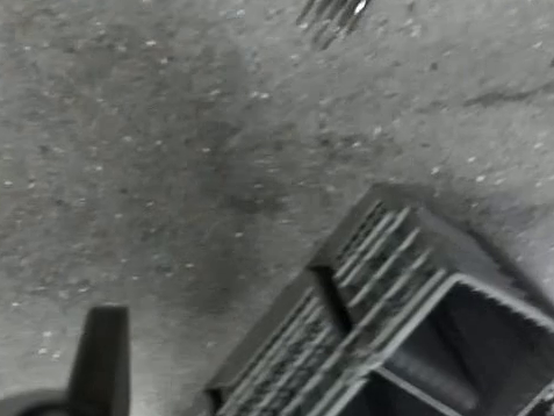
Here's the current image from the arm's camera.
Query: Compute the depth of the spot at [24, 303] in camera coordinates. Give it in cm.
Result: Approx. 45.8 cm.
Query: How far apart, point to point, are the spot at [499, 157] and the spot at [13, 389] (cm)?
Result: Approx. 30.2 cm.
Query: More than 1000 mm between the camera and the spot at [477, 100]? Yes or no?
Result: No.
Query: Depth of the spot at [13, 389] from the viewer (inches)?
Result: Approx. 18.8 in.
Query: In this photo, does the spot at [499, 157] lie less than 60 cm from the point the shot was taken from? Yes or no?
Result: Yes.
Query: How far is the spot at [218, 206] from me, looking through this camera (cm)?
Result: Approx. 45.6 cm.
